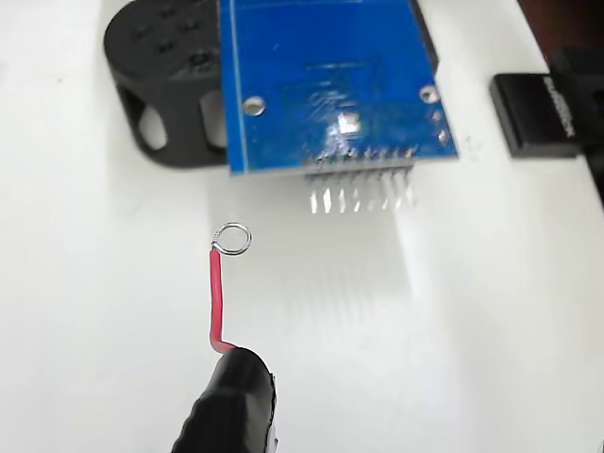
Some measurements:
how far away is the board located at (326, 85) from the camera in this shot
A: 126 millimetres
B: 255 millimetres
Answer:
B
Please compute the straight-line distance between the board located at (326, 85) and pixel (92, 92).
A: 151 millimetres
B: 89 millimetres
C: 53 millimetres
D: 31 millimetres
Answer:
A
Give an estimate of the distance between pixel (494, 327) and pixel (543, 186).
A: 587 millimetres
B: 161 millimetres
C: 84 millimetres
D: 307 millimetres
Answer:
C
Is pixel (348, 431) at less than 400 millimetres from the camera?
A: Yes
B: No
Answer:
A
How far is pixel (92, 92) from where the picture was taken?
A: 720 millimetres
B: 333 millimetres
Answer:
B
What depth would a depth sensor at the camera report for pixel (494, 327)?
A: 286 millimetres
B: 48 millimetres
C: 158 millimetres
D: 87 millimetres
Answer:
A
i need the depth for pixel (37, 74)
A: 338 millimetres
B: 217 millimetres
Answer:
A
